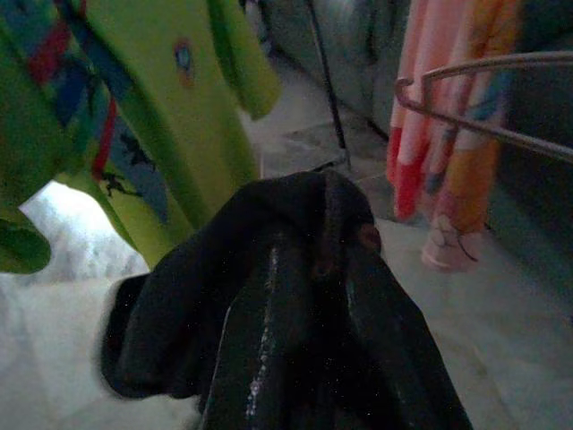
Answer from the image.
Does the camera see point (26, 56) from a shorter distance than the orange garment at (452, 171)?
yes
